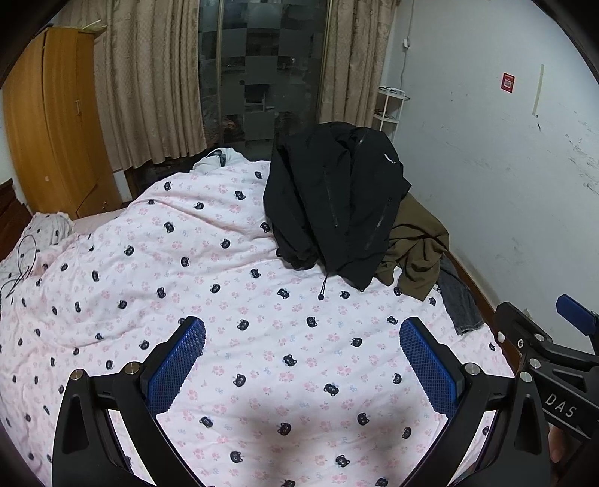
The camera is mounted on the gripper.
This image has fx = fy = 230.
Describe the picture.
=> A gripper with two fingers reaches over a bed with a patterned cover and some dark clothes on it, in a room with a wooden wardrobe, curtains and a marked white wall.
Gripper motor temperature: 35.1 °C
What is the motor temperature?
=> 35.1 °C
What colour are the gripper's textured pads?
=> The gripper's textured pads are blue.
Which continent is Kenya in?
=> Africa
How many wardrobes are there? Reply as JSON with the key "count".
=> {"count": 1}
From the camera, how far is the pink cat-print duvet seen at <210, 270>, in cm? No need to be exact. Return JSON.
=> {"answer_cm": 66}
